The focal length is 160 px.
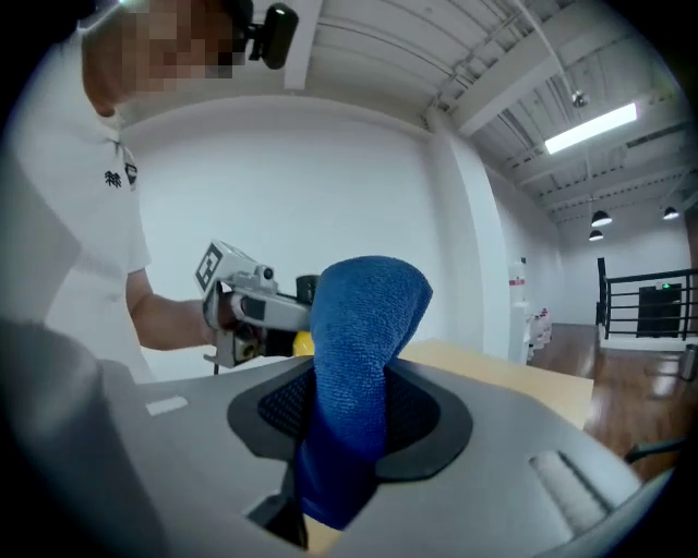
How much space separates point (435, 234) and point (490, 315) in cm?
78.7

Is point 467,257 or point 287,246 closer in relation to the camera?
point 287,246

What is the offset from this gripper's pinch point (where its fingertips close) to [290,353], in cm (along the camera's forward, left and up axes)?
(10.4, 7.8, -5.6)

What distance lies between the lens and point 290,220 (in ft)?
3.10

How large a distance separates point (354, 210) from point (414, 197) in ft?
1.85

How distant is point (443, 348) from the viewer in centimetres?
93.7

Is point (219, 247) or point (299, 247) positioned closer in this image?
point (219, 247)

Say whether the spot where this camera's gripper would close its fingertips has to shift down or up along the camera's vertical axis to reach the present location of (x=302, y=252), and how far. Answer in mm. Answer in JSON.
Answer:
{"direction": "up", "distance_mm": 193}

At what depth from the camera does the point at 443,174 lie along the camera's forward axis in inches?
50.05

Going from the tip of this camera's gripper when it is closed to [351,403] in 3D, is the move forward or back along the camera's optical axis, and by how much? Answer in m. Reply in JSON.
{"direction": "back", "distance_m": 0.035}

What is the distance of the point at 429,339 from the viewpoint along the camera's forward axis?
113.0 centimetres

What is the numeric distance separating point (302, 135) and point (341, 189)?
569 millimetres

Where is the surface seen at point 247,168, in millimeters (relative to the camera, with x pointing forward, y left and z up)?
(886, 704, 726)

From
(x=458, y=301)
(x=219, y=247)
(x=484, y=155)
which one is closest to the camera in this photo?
(x=219, y=247)

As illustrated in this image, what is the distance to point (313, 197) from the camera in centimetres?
100.0

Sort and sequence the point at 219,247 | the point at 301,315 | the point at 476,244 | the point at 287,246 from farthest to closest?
the point at 476,244 → the point at 287,246 → the point at 219,247 → the point at 301,315

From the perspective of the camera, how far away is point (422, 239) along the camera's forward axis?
1212 millimetres

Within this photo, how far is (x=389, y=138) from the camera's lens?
1243 mm

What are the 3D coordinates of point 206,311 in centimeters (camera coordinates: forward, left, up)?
(15.4, 16.9, -4.1)

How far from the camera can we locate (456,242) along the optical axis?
4.048ft

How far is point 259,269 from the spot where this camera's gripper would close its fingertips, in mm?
181

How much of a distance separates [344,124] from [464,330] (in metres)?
2.01

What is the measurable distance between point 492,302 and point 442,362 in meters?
0.75

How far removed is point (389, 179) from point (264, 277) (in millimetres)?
1305

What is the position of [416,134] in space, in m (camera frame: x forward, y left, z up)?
(1.288, -0.646, 1.415)

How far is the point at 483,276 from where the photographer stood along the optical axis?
1050mm

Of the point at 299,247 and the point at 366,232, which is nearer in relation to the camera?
the point at 299,247
